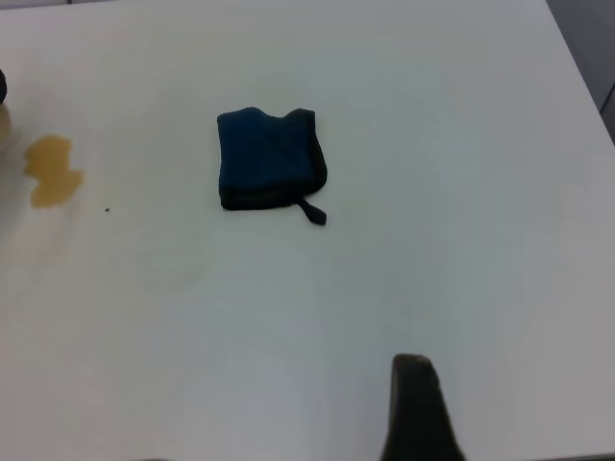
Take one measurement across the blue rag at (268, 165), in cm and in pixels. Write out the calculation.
Actual size ~ 10.8 cm
Endpoints: (220, 164), (326, 167)
Size in pixels = sqrt((326 - 220)**2 + (167 - 164)**2) = 106 px
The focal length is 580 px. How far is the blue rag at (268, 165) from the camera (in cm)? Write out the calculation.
Depth = focal length * actual size / size in pixels = 580 * 10.8 / 106 = 59.1 cm
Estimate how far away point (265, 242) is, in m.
0.561
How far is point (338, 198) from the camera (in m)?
0.586
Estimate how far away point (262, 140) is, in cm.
61.0
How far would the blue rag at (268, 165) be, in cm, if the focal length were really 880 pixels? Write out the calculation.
Depth = focal length * actual size / size in pixels = 880 * 10.8 / 106 = 89.7 cm
